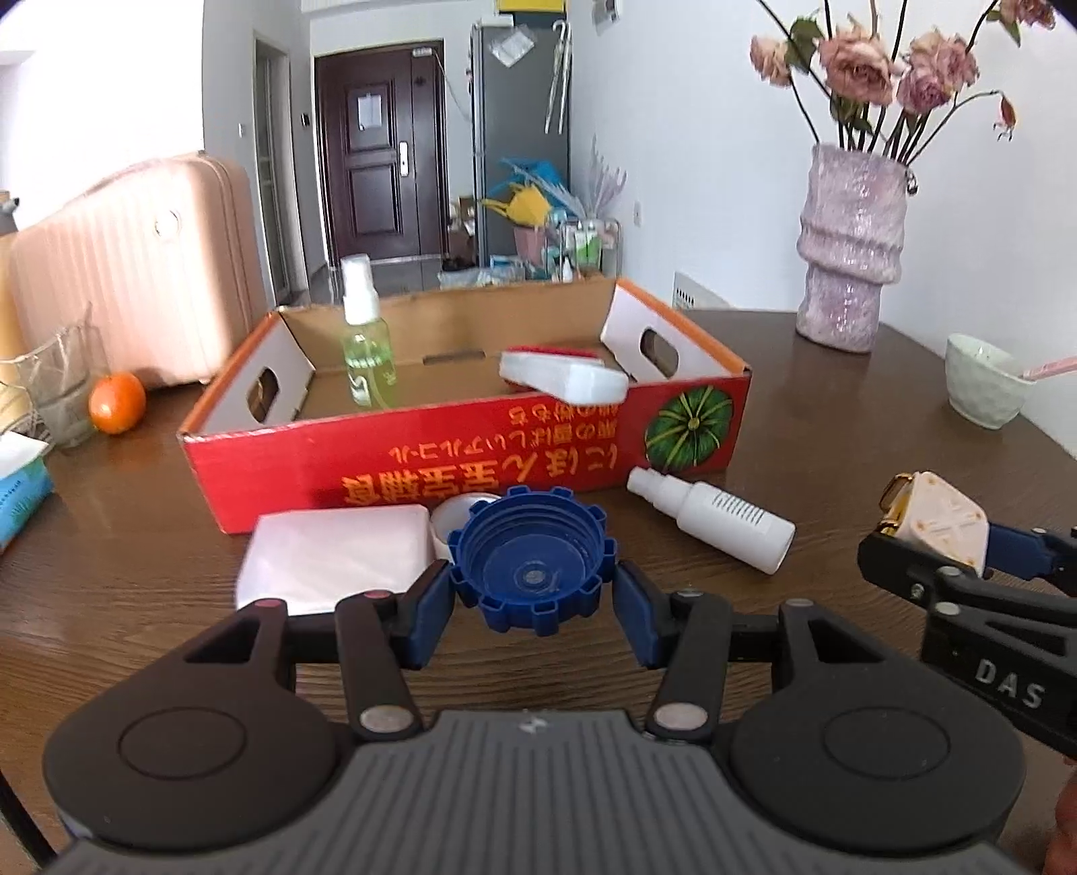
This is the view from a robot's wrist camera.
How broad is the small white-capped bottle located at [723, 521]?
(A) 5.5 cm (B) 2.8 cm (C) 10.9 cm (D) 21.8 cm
B
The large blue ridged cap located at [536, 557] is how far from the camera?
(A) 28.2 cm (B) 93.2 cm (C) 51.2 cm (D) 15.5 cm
D
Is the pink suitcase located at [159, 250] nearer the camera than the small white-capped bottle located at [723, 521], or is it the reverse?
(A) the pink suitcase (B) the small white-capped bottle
B
